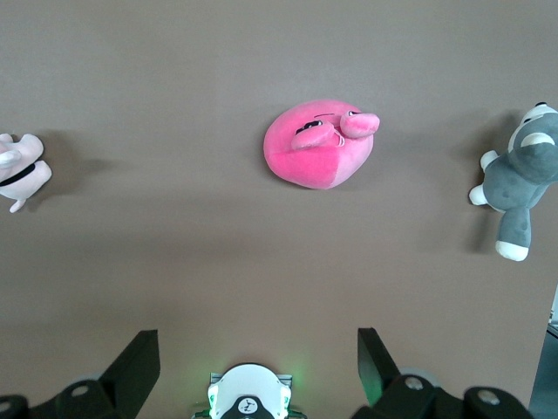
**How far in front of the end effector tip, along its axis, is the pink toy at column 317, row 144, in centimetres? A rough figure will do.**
35 centimetres

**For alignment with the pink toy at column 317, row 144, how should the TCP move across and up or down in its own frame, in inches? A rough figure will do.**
3 inches to the right; 5 inches up

